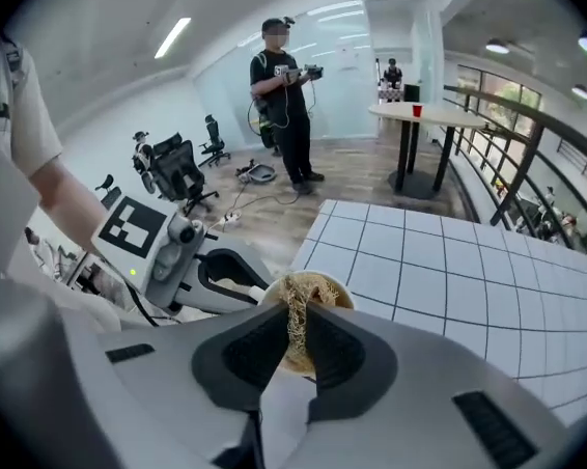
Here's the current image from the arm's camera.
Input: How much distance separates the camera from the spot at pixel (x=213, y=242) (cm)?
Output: Depth: 17.9 cm.
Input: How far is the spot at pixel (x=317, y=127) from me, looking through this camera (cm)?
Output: The depth is 273.0 cm.
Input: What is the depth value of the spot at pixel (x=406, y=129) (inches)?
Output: I'd estimate 36.5 in.
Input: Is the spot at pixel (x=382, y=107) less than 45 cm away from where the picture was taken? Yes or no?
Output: no
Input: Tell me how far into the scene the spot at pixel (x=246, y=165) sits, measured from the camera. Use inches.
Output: Estimated at 117.7 in.
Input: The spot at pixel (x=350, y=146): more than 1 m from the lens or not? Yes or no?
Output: yes
